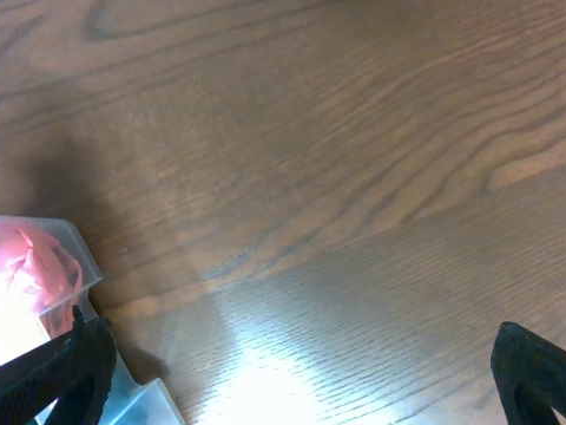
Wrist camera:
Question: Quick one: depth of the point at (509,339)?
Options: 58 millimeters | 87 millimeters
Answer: 87 millimeters

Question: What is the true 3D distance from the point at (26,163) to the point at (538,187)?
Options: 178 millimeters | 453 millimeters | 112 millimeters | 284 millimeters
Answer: 453 millimeters

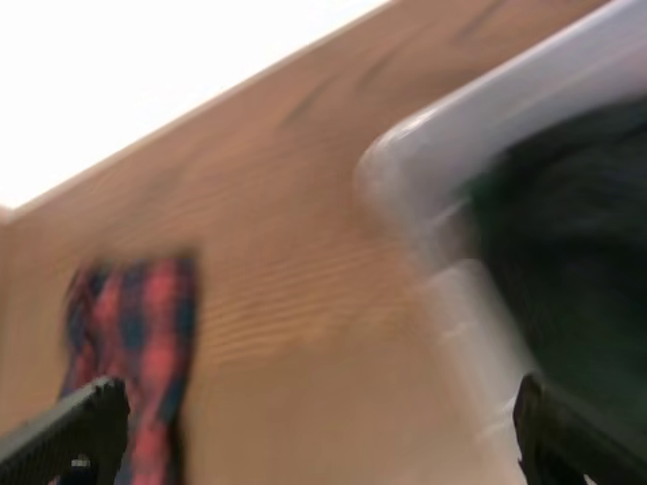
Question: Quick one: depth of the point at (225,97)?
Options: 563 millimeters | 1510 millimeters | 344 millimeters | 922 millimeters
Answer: 563 millimeters

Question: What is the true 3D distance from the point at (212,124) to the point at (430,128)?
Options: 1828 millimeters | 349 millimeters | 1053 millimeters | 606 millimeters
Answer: 349 millimeters

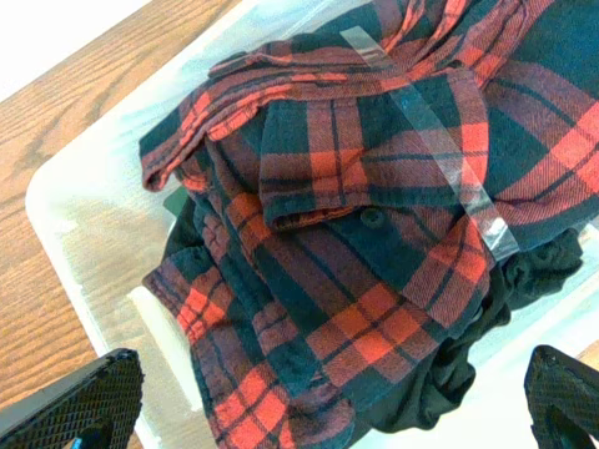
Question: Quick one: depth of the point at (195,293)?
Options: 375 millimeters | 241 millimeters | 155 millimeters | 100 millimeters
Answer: 241 millimeters

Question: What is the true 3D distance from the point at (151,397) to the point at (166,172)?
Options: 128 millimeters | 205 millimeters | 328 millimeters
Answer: 128 millimeters

